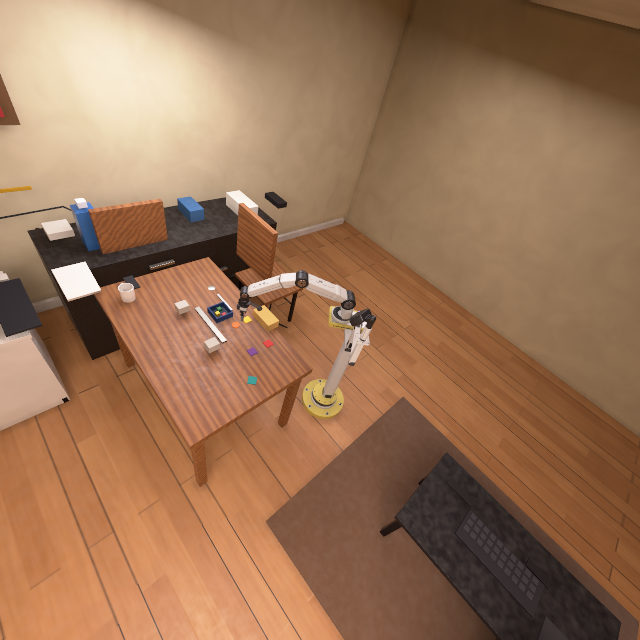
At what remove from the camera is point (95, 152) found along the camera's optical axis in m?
2.307

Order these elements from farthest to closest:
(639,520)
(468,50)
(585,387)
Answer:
(585,387) → (468,50) → (639,520)

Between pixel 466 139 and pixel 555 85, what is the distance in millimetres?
803

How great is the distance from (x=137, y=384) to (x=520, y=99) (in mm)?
4159

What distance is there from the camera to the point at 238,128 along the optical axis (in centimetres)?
290.6

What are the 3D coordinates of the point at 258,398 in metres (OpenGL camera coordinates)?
(-0.340, -0.433, -1.768)

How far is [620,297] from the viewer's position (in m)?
2.969

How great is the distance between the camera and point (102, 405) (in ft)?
7.607

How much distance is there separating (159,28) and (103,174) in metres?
1.054

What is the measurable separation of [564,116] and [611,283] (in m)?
1.557

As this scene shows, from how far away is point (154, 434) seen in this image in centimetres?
226.3

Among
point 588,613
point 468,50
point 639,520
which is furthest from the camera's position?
point 468,50

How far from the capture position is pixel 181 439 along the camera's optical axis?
7.480 ft

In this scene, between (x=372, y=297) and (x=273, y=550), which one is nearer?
(x=273, y=550)

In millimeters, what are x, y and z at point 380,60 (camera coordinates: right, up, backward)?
(659, 2825, -3485)

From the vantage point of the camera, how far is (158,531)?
1.900m

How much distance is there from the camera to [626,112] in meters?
2.519

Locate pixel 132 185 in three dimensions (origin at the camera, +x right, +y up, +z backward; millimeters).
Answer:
(-1532, 1099, -2616)

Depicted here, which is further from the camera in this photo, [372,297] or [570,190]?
[372,297]

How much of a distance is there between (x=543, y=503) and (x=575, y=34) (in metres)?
3.756

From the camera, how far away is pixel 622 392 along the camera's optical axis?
3238 millimetres

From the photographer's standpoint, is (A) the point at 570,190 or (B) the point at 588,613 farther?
(A) the point at 570,190

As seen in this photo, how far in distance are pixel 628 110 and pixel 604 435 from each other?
2.903 m
